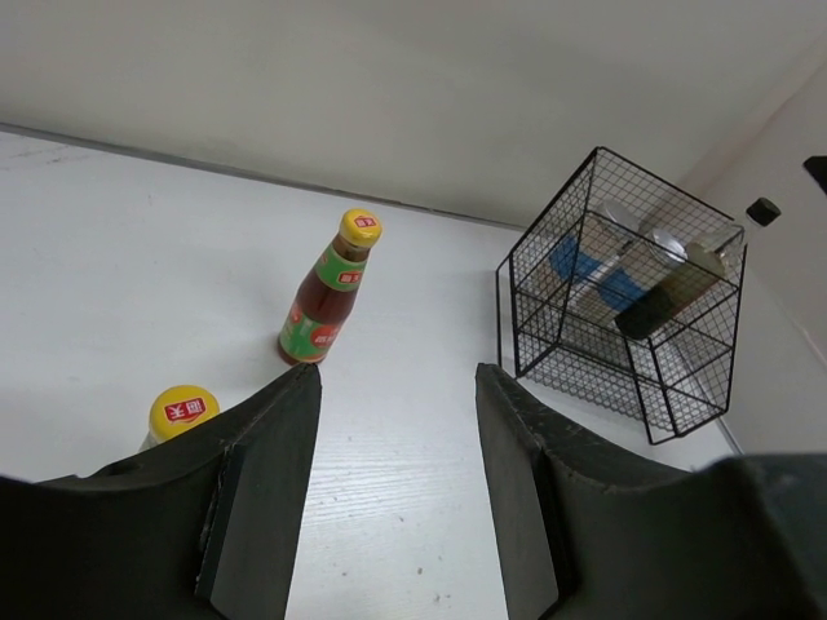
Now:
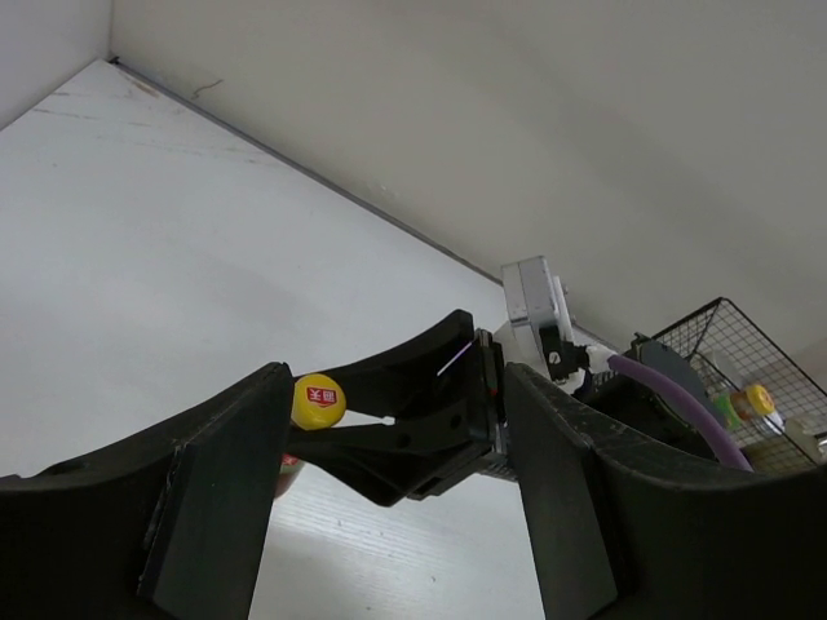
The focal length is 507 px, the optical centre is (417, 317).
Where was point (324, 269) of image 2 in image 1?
[186, 252]
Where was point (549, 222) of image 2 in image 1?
[410, 125]
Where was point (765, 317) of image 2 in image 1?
[645, 153]
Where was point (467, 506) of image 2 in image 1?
[414, 437]
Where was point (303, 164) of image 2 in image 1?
[121, 144]
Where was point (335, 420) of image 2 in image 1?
hidden
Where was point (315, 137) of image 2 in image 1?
[121, 108]
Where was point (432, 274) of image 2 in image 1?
[308, 218]
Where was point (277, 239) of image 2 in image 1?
[118, 238]
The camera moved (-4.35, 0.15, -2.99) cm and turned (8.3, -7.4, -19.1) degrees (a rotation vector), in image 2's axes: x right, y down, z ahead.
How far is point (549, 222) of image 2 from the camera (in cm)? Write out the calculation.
Match in image 1: (410, 125)
Lens distortion: small
Corrected for the turn = (410, 125) rotated by (-8.3, 7.4, 19.1) degrees = (523, 221)
Parallax in x = 523 - 549 = -26 px
Pixels from centre = 523 - 417 = 106 px
Depth = (focal length * move right - pixels from centre * move ahead) / parallax = (507 * (-4.35) - 106 * (-2.99)) / (-26) = (-2205.45 - (-316.94)) / (-26) = -1888.51 / (-26) = 72.6 cm
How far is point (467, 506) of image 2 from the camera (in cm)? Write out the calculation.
Match in image 1: (414, 437)
Lens distortion: small
Corrected for the turn = (414, 437) rotated by (-8.3, 7.4, 19.1) degrees = (426, 520)
Parallax in x = 426 - 467 = -41 px
Pixels from centre = 426 - 417 = 9 px
Depth = (focal length * move right - pixels from centre * move ahead) / parallax = (507 * (-4.35) - 9 * (-2.99)) / (-41) = (-2205.45 - (-26.91)) / (-41) = -2178.54 / (-41) = 53.1 cm
